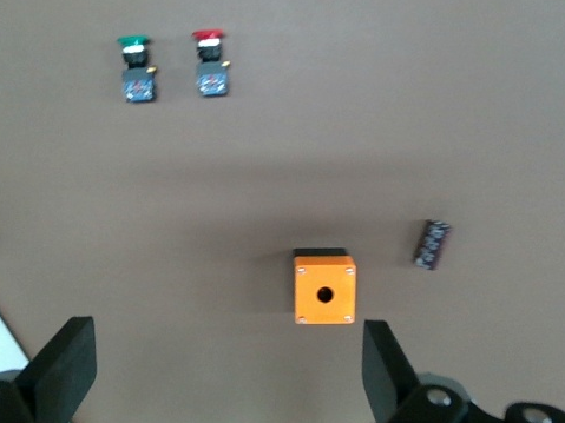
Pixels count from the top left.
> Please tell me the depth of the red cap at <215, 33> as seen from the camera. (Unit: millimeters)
547 mm
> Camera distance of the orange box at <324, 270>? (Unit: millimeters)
560 mm
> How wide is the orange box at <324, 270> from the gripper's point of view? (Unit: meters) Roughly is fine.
0.07 m
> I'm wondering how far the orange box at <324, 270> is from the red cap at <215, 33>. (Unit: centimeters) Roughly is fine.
32 cm
